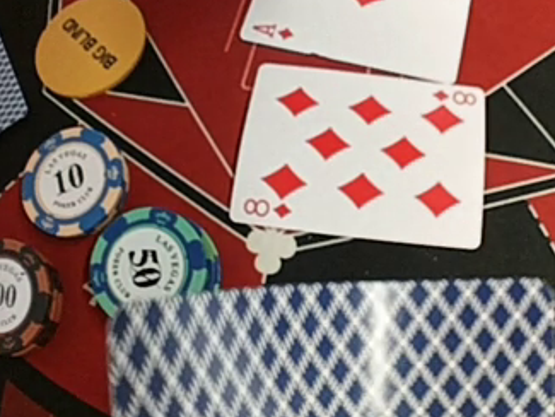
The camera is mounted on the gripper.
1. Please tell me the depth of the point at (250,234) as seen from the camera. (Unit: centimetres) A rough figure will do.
It's 19 centimetres away.
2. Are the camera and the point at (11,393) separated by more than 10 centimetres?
Yes.
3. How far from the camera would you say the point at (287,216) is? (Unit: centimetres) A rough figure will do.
About 19 centimetres.
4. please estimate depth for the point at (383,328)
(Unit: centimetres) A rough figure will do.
Looks like 6 centimetres.
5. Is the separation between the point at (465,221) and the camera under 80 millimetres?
No.
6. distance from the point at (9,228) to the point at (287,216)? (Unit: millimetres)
Looks like 106 millimetres.
